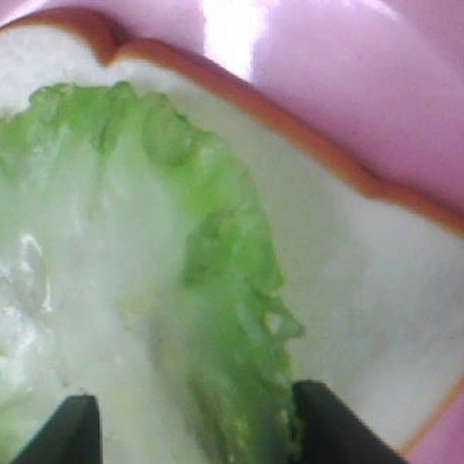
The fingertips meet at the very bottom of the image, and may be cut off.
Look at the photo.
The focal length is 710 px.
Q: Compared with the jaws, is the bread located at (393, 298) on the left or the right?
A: Right.
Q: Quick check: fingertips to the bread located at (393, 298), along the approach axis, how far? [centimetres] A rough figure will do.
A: 4 centimetres.
